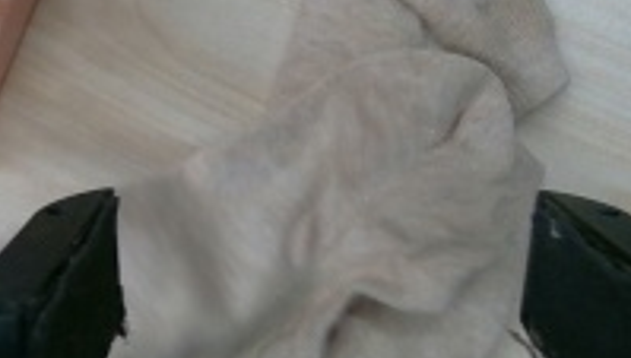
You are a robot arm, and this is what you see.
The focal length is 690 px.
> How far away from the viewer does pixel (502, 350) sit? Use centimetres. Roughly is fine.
Approximately 20 centimetres
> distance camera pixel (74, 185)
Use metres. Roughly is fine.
Approximately 0.21 metres
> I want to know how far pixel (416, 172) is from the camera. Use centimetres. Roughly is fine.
Approximately 19 centimetres
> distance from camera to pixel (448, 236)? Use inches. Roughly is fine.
Approximately 7 inches
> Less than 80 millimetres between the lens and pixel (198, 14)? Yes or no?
No
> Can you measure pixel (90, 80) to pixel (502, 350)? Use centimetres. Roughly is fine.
Approximately 15 centimetres
